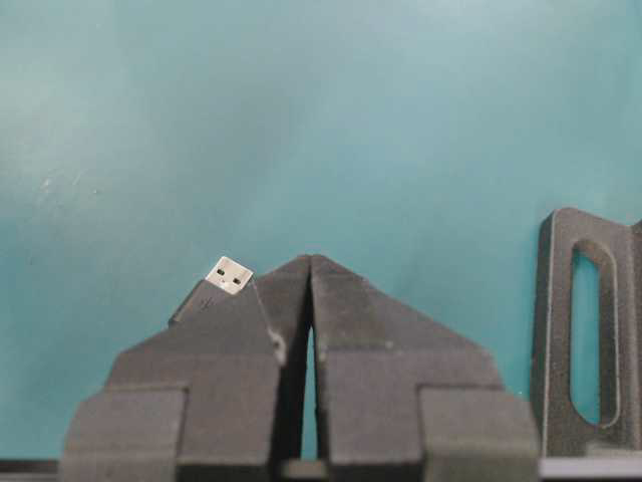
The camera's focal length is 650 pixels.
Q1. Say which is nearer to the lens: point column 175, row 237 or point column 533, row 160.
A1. point column 175, row 237

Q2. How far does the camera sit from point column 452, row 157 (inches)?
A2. The camera is 10.0 inches from point column 452, row 157.

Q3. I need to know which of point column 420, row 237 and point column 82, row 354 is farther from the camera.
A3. Point column 420, row 237 is more distant.

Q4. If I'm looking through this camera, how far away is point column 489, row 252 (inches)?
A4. It's roughly 9.2 inches from the lens.

